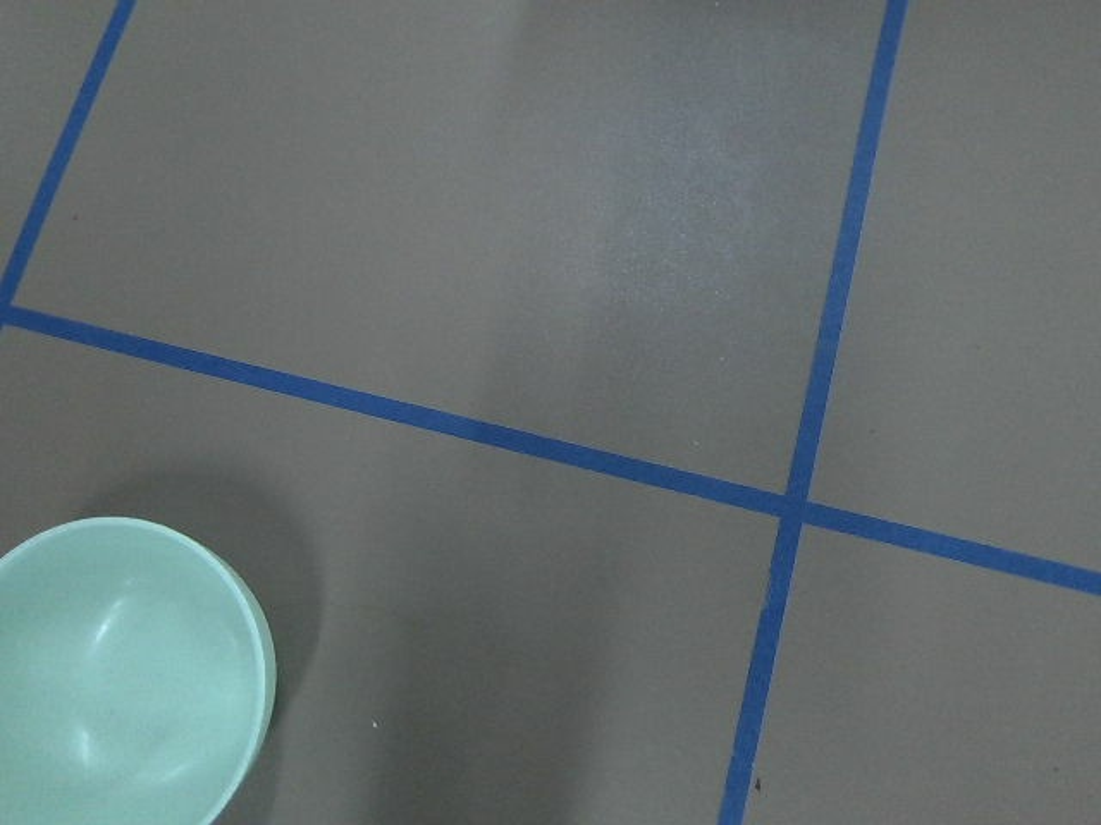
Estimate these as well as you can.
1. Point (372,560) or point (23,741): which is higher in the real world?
Point (23,741)
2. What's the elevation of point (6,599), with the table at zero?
4.5cm
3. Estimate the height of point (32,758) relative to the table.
2.3cm
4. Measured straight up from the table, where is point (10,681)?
2.8cm
